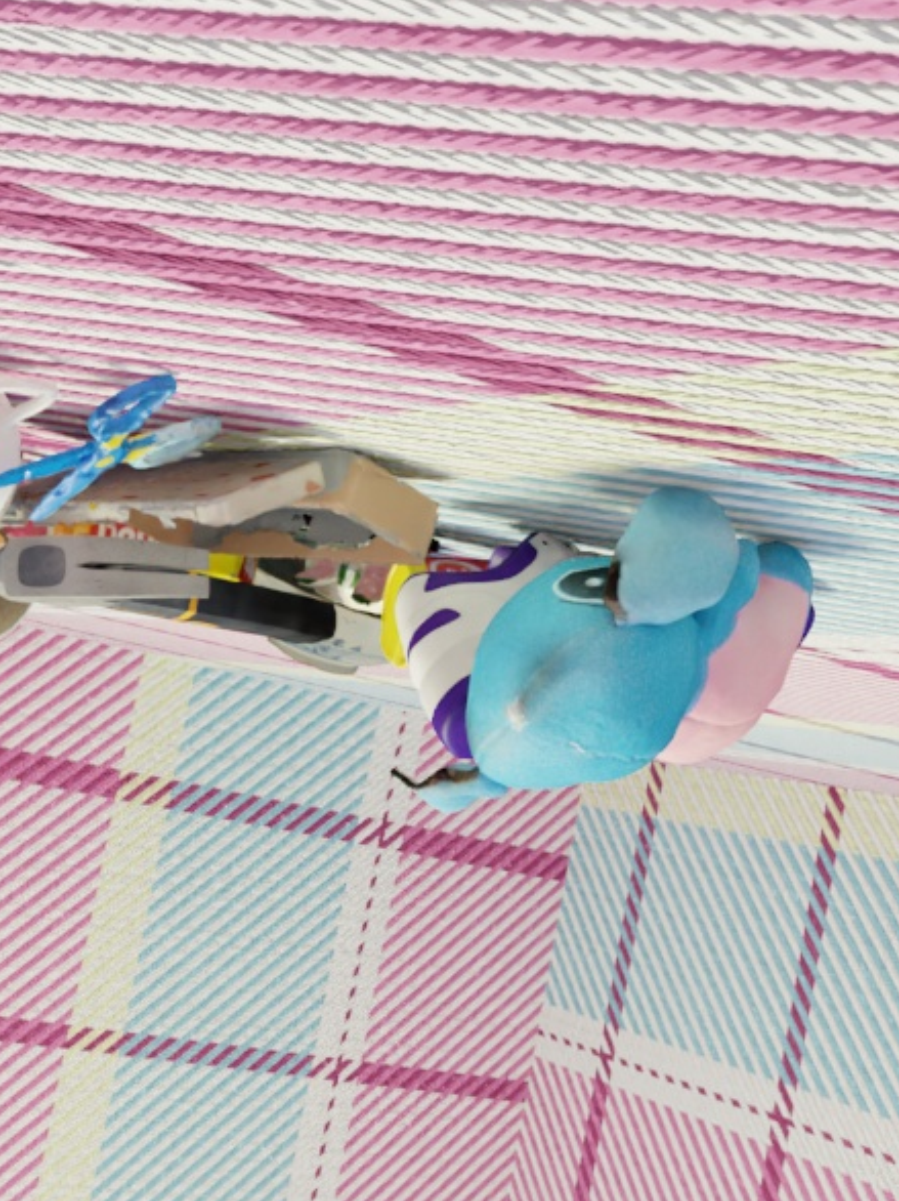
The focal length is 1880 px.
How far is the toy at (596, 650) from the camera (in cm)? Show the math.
Edges: (399, 661), (812, 568)
Actual size across the line of sight ≈ 20.0 cm
Size in the image = √((812 - 399)² + (661 - 568)²) = 423 px
Distance from the camera = focal length × actual size / size in the image = 1880 × 20.0 / 423 = 88.9 cm
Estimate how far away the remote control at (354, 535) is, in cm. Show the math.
Edges: (290, 531), (434, 539)
Actual size across the line of sight ≈ 8.3 cm
Size in the image = √((434 - 290)² + (539 - 531)²) = 144 px
Distance from the camera = focal length × actual size / size in the image = 1880 × 8.3 / 144 = 108.4 cm
